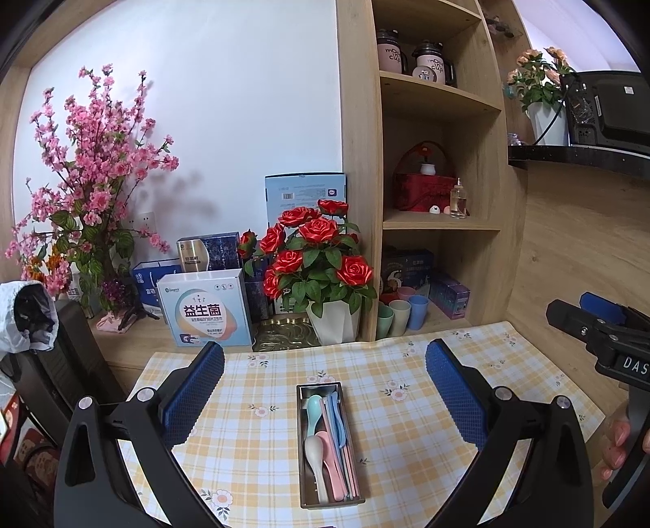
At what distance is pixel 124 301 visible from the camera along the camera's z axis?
791 mm

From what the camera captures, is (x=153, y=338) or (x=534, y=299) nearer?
(x=534, y=299)

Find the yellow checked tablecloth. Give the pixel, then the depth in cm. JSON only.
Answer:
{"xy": [251, 446], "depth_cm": 38.2}

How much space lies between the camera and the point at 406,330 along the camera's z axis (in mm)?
795

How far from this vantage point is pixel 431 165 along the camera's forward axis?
0.763m

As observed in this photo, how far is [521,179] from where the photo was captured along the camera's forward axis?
569 mm

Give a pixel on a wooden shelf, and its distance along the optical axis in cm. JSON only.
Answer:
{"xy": [438, 223], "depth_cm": 58.9}

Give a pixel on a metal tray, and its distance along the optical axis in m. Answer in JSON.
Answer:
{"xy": [301, 455], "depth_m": 0.337}

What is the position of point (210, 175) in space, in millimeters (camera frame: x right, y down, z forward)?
(-421, -352, 817)

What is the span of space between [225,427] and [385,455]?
0.326m

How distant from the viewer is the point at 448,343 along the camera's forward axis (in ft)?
2.191

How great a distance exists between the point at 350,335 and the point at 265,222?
1.679ft

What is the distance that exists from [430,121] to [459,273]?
599 mm

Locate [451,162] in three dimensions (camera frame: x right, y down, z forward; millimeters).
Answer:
(491, -414, 804)

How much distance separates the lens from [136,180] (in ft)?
2.410

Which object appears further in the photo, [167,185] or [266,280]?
[167,185]

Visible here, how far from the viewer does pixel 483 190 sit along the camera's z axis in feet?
2.194

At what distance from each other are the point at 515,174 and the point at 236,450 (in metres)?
1.017

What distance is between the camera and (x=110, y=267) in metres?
0.754

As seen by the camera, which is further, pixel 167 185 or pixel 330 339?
pixel 167 185
